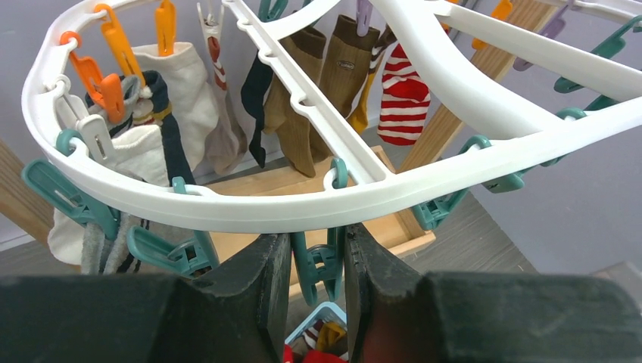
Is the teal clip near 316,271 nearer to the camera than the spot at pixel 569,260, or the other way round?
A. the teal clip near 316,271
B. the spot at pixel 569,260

A. the teal clip near 316,271

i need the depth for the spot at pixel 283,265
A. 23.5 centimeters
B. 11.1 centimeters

B. 11.1 centimeters

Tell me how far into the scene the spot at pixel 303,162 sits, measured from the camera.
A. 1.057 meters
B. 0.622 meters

B. 0.622 meters

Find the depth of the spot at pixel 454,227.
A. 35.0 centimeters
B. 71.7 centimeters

B. 71.7 centimeters

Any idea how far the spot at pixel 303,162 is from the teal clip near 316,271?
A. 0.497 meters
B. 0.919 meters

A. 0.497 meters

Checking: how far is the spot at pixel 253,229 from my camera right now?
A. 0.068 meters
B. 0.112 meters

B. 0.112 meters

